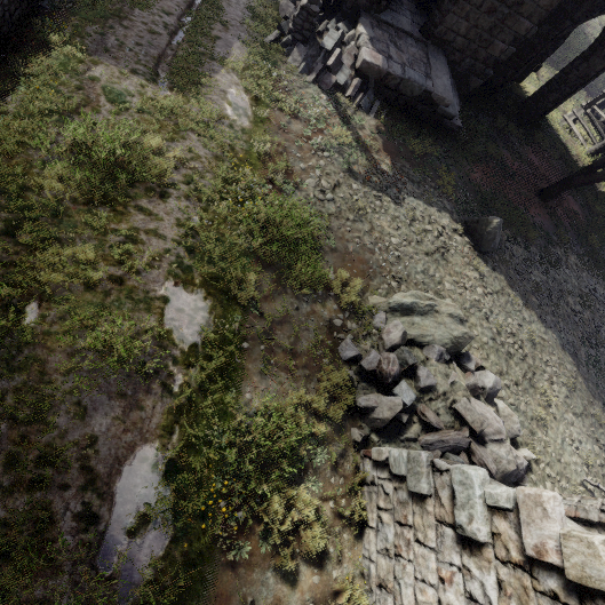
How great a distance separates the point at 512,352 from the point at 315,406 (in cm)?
627

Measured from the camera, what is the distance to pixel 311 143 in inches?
371

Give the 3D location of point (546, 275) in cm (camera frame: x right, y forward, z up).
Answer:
(797, 1234, 92)

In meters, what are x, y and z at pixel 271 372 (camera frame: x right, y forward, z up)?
(-0.55, 6.32, -1.20)

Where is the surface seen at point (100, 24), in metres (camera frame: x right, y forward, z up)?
(-4.51, 7.83, 6.19)

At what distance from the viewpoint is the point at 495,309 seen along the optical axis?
1024 centimetres

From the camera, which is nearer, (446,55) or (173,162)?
(173,162)

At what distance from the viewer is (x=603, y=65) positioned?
14.5m

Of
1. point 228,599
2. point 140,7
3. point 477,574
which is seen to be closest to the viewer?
point 477,574

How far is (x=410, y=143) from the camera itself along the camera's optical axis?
455 inches

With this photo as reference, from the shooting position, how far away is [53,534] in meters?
4.22

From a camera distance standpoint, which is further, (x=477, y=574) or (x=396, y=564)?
(x=396, y=564)

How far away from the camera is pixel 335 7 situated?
12.3 meters

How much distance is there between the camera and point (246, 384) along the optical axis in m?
6.14

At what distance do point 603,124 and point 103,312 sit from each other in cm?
2972

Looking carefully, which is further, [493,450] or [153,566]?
[493,450]

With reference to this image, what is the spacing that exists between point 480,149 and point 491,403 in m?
9.53

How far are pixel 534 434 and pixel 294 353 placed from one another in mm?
6443

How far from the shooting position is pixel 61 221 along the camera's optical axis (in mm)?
5750

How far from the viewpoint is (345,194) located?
30.4ft

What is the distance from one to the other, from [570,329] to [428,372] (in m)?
7.37

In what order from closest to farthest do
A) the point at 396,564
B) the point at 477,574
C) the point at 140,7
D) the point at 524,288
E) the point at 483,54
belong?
1. the point at 477,574
2. the point at 396,564
3. the point at 140,7
4. the point at 524,288
5. the point at 483,54

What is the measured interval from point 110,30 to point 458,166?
10591mm
